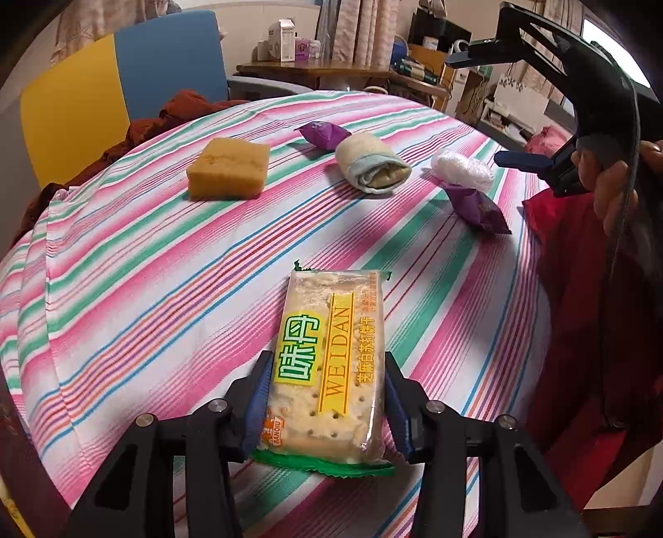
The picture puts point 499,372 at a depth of 13.0 cm.
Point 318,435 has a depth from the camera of 8.7 cm.
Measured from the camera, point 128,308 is 13.4 cm away.
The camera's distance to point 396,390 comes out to 8.8 cm.
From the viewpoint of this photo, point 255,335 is 13.6 cm away.
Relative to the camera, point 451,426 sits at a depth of 6.4 cm.
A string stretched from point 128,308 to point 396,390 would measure 16.8 cm.
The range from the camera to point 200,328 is 13.4 cm.
